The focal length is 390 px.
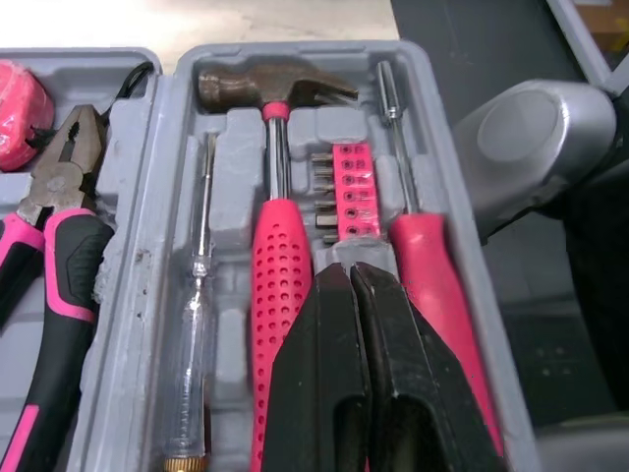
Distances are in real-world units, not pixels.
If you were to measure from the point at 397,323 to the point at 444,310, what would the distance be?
0.069 metres

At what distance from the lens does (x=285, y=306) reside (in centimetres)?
12.6

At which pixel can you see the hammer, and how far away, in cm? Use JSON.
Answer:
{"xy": [280, 246], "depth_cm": 13.6}

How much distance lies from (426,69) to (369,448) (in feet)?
0.543

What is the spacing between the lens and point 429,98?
0.565 ft

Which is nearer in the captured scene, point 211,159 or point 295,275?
point 295,275

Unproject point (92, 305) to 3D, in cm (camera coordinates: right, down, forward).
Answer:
(-7.3, 2.2, 12.7)

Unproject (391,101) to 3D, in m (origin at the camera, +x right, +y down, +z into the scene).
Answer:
(0.035, -0.063, 0.178)

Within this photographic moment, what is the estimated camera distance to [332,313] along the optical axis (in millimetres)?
71

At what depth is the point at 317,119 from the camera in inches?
6.54

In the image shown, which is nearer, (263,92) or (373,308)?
(373,308)

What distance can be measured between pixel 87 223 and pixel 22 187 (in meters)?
0.038

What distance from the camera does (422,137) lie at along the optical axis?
0.545ft

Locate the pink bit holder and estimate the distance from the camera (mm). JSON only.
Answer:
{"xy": [354, 187], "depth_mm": 152}

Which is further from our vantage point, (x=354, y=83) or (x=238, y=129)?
(x=354, y=83)

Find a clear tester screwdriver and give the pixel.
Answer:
[192,334]

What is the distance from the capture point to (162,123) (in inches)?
6.16

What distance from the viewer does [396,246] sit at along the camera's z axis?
0.145 m

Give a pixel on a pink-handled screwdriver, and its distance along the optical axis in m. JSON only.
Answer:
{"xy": [432, 286], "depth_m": 0.134}

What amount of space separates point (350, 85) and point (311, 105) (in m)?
0.021

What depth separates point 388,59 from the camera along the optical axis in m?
0.180
